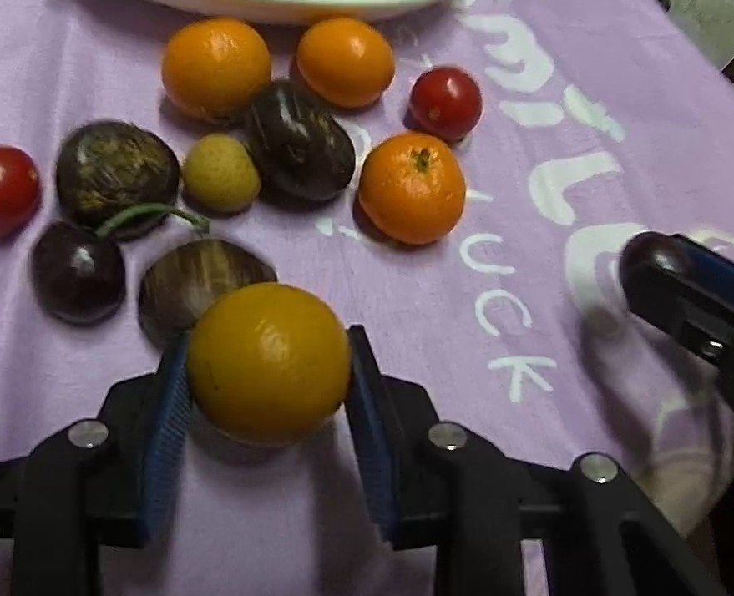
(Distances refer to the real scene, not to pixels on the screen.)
From point <383, 366> to point <665, 21> it is 0.40 m.
The Euclidean distance from point <345, 317> to point <658, 336> measures 0.14 m.
In this image, the depth of point <287, 42> is roughly 0.20 m.
Weighing point <658, 336> against point <345, 317> for camera distance, the nearer is point <345, 317>.
The depth at point <463, 159> is 0.21 m.
Point <383, 366> is at a depth of 0.16 m.
Of point <342, 513> and point <665, 21>, nearest the camera position is point <342, 513>.
